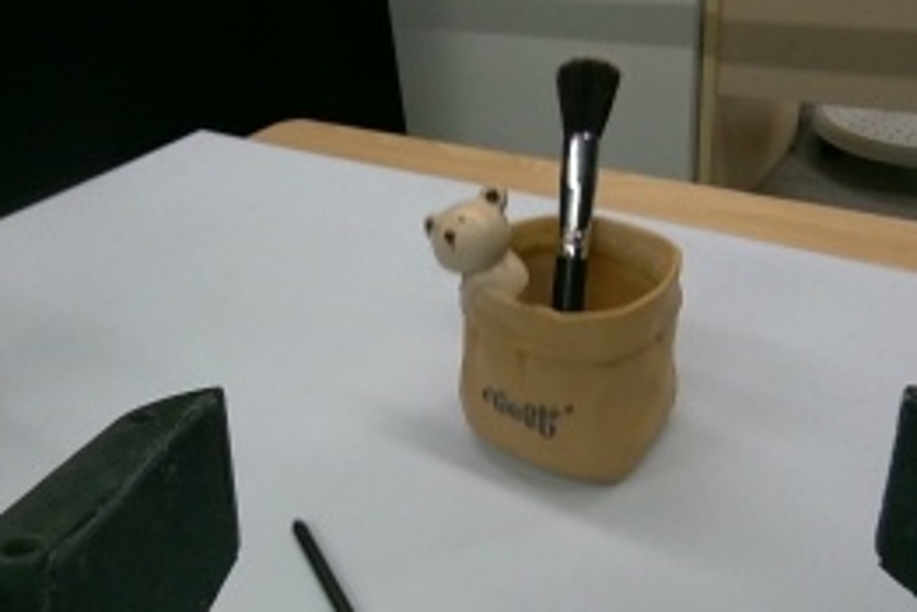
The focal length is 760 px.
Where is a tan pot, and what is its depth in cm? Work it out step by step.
Position in the image: (565, 372)
Edge pixels: (467, 340), (670, 354)
Apparent size = √((670 - 467)² + (354 - 340)²) = 203 px
True size ≈ 7.2 cm
Depth = focal length × true size / apparent size = 760 × 7.2 / 203 = 27.0 cm
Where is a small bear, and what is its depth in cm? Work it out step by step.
Position in the image: (467, 229)
Edge pixels: (463, 204), (486, 289)
Apparent size = √((486 - 463)² + (289 - 204)²) = 88 px
True size ≈ 2.9 cm
Depth = focal length × true size / apparent size = 760 × 2.9 / 88 = 25.0 cm
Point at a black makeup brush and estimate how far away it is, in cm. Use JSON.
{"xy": [586, 75], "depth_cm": 27.5}
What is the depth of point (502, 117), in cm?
166.9
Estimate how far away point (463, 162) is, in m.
0.603
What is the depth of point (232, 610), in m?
0.258
